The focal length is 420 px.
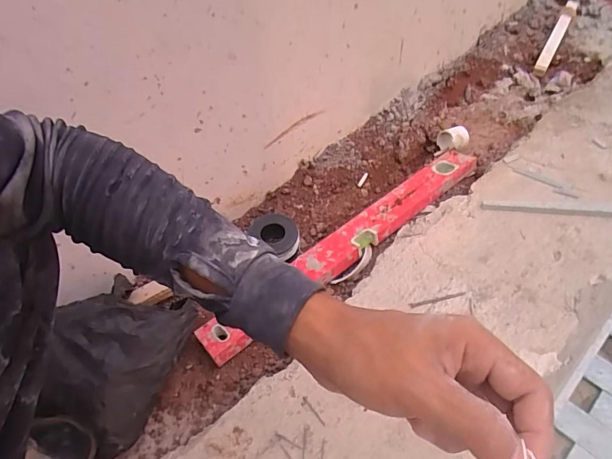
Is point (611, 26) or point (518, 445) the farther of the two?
point (611, 26)

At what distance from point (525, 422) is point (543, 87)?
96.9 centimetres

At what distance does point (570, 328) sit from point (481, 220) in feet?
0.67

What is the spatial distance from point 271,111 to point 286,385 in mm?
410

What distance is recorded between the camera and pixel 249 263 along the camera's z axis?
0.24m

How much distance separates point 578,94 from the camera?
879 mm

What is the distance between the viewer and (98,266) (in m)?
0.59

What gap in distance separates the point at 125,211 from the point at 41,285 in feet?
0.37

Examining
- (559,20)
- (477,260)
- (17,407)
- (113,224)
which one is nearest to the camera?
(113,224)

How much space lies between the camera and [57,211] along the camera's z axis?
10.86 inches

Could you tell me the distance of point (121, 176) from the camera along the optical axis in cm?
27.3

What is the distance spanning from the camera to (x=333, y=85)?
74.0cm

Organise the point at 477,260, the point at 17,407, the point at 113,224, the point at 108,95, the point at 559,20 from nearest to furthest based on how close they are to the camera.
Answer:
1. the point at 113,224
2. the point at 17,407
3. the point at 108,95
4. the point at 477,260
5. the point at 559,20

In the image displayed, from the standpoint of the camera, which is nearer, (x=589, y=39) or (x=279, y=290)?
(x=279, y=290)

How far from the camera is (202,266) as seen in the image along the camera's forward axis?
243 mm

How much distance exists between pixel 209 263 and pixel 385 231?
18.71 inches

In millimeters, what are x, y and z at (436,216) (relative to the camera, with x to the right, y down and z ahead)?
(218, -22, 696)

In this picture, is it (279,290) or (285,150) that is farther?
(285,150)

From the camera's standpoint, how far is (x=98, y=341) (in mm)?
505

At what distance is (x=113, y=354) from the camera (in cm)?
50.5

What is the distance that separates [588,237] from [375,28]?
19.25 inches

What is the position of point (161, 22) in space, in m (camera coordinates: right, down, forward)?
(-0.163, -0.234, 0.470)

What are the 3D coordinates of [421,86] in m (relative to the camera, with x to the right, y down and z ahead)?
(0.259, -0.320, 0.936)
